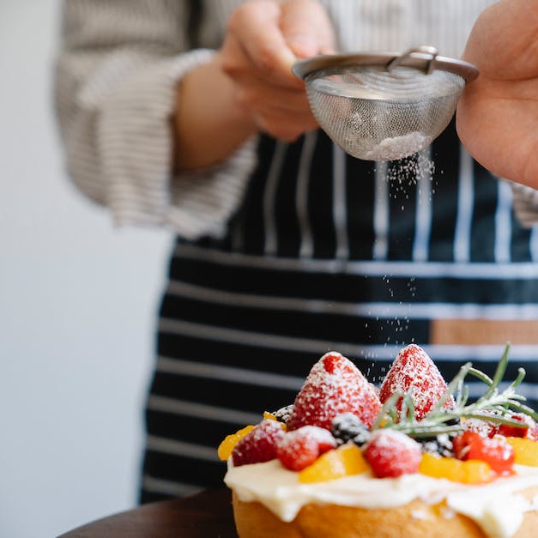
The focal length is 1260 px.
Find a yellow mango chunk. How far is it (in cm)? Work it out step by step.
Pixel: (335, 465)
Opposite edges: (299, 476), (363, 456)
Apparent span = √((363 − 299)² + (476 − 456)²) = 67 px
Real span ≈ 2.9 cm
Distance = focal length × real span ÷ apparent span = 1260 × 2.9 ÷ 67 = 54.5 cm
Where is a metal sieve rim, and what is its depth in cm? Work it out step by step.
Pixel: (386, 59)
Opposite edges: (295, 63), (477, 69)
Apparent span = √((477 − 295)² + (69 − 63)²) = 182 px
Real span ≈ 8.6 cm
Distance = focal length × real span ÷ apparent span = 1260 × 8.6 ÷ 182 = 59.5 cm
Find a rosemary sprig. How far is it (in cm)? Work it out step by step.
Pixel: (462, 410)
Opposite edges: (376, 422), (522, 395)
Apparent span = √((522 − 376)² + (422 − 395)²) = 148 px
Real span ≈ 7.1 cm
Distance = focal length × real span ÷ apparent span = 1260 × 7.1 ÷ 148 = 60.4 cm
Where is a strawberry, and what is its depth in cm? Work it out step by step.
Pixel: (334, 395)
Opposite edges: (293, 406), (373, 385)
Apparent span = √((373 − 293)² + (406 − 385)²) = 83 px
Real span ≈ 3.9 cm
Distance = focal length × real span ÷ apparent span = 1260 × 3.9 ÷ 83 = 59.2 cm
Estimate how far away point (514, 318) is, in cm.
78.3
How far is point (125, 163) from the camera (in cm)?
80.8
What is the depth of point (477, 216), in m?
0.79
